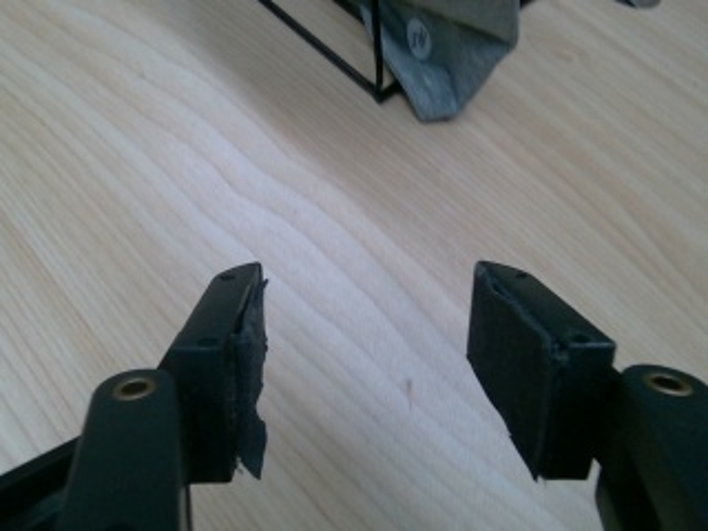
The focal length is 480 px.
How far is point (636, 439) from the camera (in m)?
0.060
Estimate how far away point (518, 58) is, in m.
0.247
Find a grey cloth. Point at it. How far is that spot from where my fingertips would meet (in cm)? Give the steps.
Where the fingertips would meet: at (364, 293), depth: about 11.2 cm
Grey cloth: at (450, 38), depth: about 19.8 cm
Forward = object depth - fingertip depth = 19.8 - 11.2 = 8.6 cm
Right of the fingertips: about 4.2 cm
Down from the fingertips: about -10.0 cm
Straight-line distance = sqrt(forward^2 + right^2 + down^2) = sqrt(8.6^2 + 4.2^2 + (-10.0)^2) = 13.8 cm
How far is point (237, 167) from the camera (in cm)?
18.9
